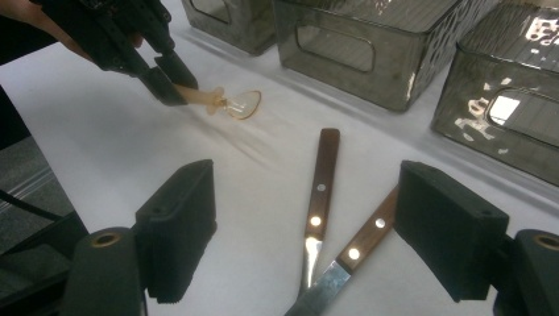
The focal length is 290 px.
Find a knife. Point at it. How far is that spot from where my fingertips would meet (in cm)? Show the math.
Where the fingertips would meet: pixel (301, 174), depth: about 11.2 cm
Knife: pixel (346, 265), depth: about 17.2 cm
Forward = object depth - fingertip depth = 17.2 - 11.2 = 6.0 cm
Right of the fingertips: about 3.2 cm
Down from the fingertips: about 5.8 cm
Distance = sqrt(forward^2 + right^2 + down^2) = sqrt(6.0^2 + 3.2^2 + 5.8^2) = 8.9 cm
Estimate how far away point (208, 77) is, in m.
0.332
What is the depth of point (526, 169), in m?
0.199
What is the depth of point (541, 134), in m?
0.179
